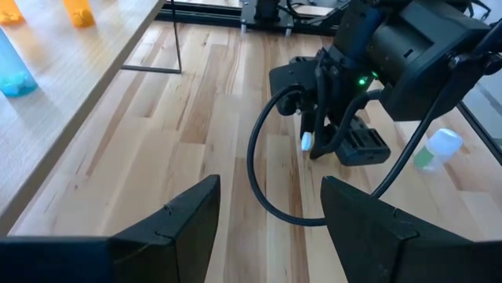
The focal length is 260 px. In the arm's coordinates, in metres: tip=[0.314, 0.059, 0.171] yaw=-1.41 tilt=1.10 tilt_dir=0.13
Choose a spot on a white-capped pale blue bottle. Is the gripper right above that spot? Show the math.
White-capped pale blue bottle: at (18, 85)
Spot straight below the gripper: below the image
Gap right in the image ≈ -0.185 m
Gap up in the image ≈ 0.101 m
Image right, in the arm's axes = (cos(yaw), sin(yaw)) = (cos(-1.41), sin(-1.41)) = (0.160, -0.987)
Image up, in the arm's axes = (-sin(yaw), cos(yaw)) = (0.987, 0.160)
Move = gap right × image right + gap up × image up = -0.185 × (0.160, -0.987) + 0.101 × (0.987, 0.160) = (0.070, 0.199) m
New position = tip + move = (0.314, 0.059) + (0.070, 0.199) = (0.384, 0.258) m
Distance to move = √(0.070² + 0.199²) = 0.211 m
Lined up (within 0.02 m)? 0.211 ≥ 0.02, so no
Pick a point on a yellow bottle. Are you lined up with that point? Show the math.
Yellow bottle: at (79, 16)
Spot straight below the gripper: below the image
Gap right in the image ≈ -0.189 m
Gap up in the image ≈ 0.214 m
Image right, in the arm's axes = (cos(yaw), sin(yaw)) = (cos(-1.41), sin(-1.41)) = (0.160, -0.987)
Image up, in the arm's axes = (-sin(yaw), cos(yaw)) = (0.987, 0.160)
Move = gap right × image right + gap up × image up = -0.189 × (0.160, -0.987) + 0.214 × (0.987, 0.160) = (0.181, 0.221) m
New position = tip + move = (0.314, 0.059) + (0.181, 0.221) = (0.495, 0.280) m
Distance to move = √(0.181² + 0.221²) = 0.286 m
Lined up (within 0.02 m)? 0.286 ≥ 0.02, so no
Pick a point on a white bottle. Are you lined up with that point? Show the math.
White bottle: at (443, 145)
Spot straight below the gripper: below the image
Gap right in the image ≈ 0.244 m
Gap up in the image ≈ 0.161 m
Image right, in the arm's axes = (cos(yaw), sin(yaw)) = (cos(-1.41), sin(-1.41)) = (0.160, -0.987)
Image up, in the arm's axes = (-sin(yaw), cos(yaw)) = (0.987, 0.160)
Move = gap right × image right + gap up × image up = 0.244 × (0.160, -0.987) + 0.161 × (0.987, 0.160) = (0.198, -0.215) m
New position = tip + move = (0.314, 0.059) + (0.198, -0.215) = (0.512, -0.156) m
Distance to move = √(0.198² + (-0.215)²) = 0.292 m
Lined up (within 0.02 m)? 0.292 ≥ 0.02, so no
